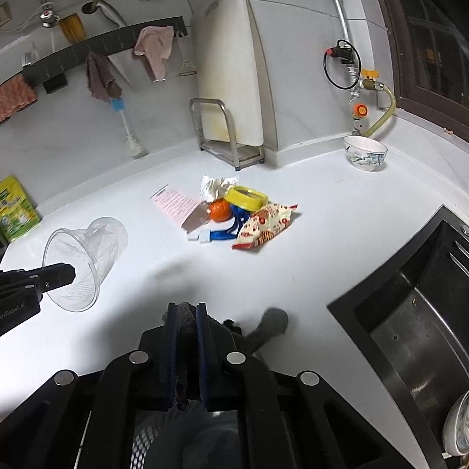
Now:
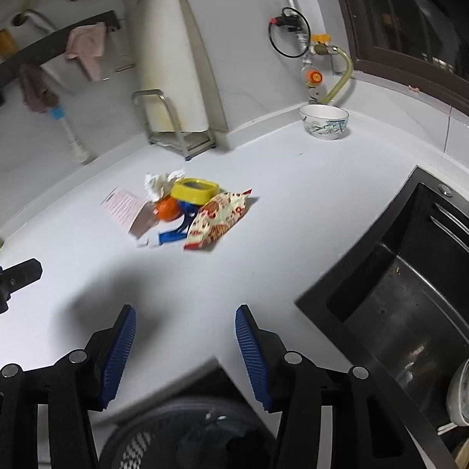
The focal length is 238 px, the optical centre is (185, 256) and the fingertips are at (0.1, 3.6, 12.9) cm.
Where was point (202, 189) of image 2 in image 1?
[253, 198]
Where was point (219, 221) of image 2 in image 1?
[267, 228]
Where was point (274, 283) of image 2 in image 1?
[311, 289]
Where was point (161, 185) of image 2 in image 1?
[216, 188]
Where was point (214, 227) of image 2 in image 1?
[262, 233]
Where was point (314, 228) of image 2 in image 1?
[348, 247]
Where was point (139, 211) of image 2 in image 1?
[194, 208]
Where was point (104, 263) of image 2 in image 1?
[154, 252]
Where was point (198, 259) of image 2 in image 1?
[244, 259]
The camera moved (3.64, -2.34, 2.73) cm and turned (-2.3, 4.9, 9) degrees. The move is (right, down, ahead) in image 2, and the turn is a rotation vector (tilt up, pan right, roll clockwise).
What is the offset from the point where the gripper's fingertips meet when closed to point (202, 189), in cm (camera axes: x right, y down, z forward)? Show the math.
Same point in image 1: (253, 198)
Lens distortion: too large to triangulate
Depth by eye ≈ 34.2 cm
Right of the camera ≈ 2.5 cm
Down from the camera ≈ -10.0 cm
From the fingertips = (right, down, depth) - fingertips = (2.5, -10.0, 34.2) - (0.1, 3.6, 12.9) = (2.4, -13.6, 21.3) cm
Between the fingers? no
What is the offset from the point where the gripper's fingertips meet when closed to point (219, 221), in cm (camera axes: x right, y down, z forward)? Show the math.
Same point in image 1: (267, 228)
Lens distortion: too large to triangulate
Depth by eye ≈ 30.0 cm
Right of the camera = (x - centre x) × depth / focal length = (219 - 185) × 30.0 / 238 = 4.3 cm
Down from the camera = (y - centre y) × depth / focal length = (221 - 256) × 30.0 / 238 = -4.4 cm
From the fingertips = (right, down, depth) - fingertips = (4.3, -4.4, 30.0) - (0.1, 3.6, 12.9) = (4.2, -8.0, 17.1) cm
Between the fingers? no
